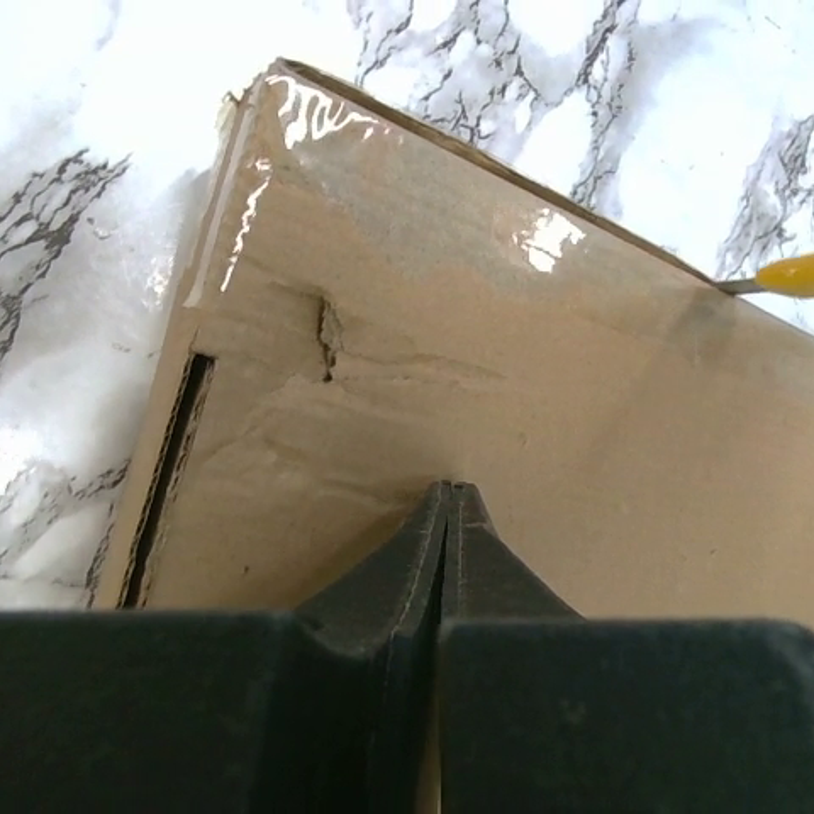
[INFO] the box near <404, 317> horizontal side vs hand: left
[INFO] remaining fingertip advance to the box near <404, 317> (metres): 0.032
